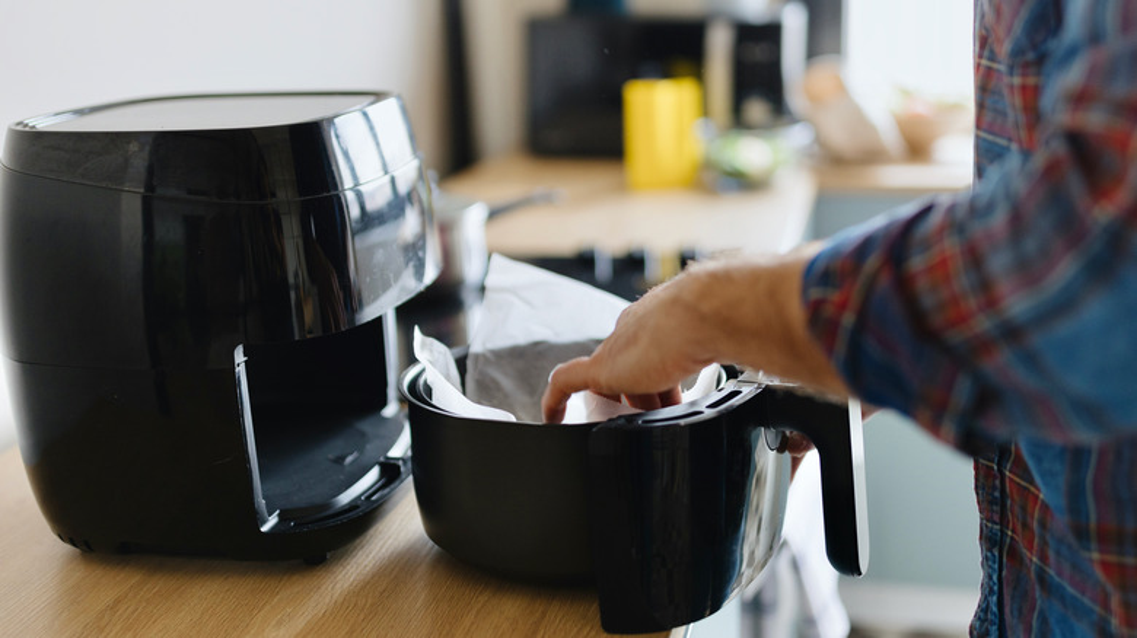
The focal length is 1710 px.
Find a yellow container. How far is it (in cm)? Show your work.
Pixel: (662, 133)
Opposite edges: (659, 187), (666, 79)
Apparent size = √((666 − 659)² + (187 − 79)²) = 108 px
Physical size ≈ 20.0 cm
Distance = focal length × physical size / apparent size = 1710 × 20.0 / 108 = 316.7 cm
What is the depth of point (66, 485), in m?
1.72
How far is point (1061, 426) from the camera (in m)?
1.42
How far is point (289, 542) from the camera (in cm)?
171.9
